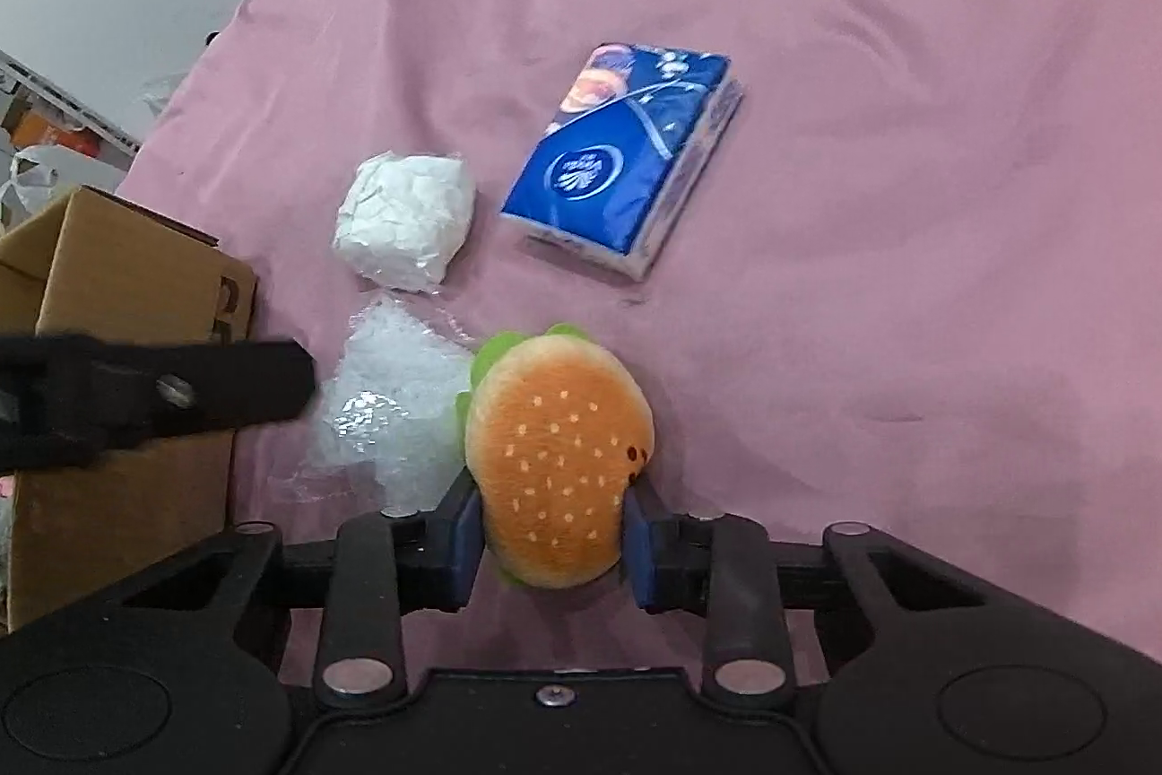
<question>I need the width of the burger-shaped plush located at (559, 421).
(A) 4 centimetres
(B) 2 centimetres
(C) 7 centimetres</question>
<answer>(A)</answer>
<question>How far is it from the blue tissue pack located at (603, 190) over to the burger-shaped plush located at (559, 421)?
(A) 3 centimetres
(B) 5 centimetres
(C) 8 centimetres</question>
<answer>(C)</answer>
